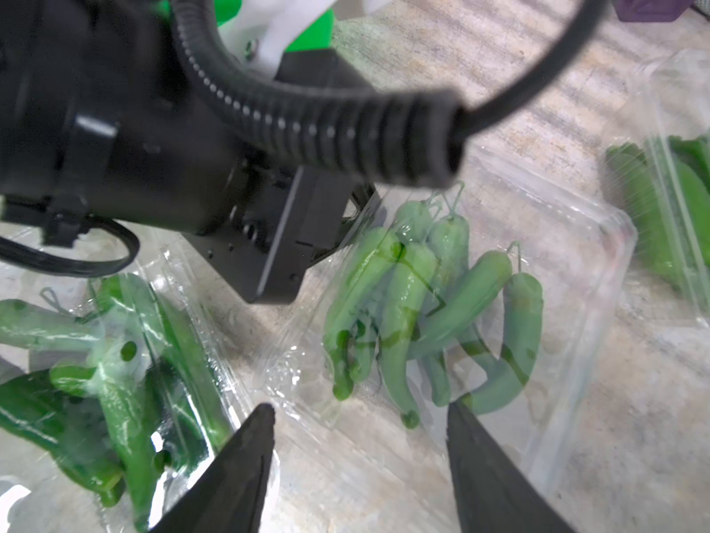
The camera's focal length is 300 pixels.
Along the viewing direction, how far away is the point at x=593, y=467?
19.0 cm.

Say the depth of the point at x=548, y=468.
18.9 cm.

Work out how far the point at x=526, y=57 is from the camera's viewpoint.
27.1 cm.

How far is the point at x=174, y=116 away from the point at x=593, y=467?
27.2 cm.

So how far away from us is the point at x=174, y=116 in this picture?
6.7 cm.

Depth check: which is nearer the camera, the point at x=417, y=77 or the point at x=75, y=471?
The point at x=75, y=471.

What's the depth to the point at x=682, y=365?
20.6 cm.

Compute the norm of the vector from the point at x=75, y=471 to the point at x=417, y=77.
33.5 cm.

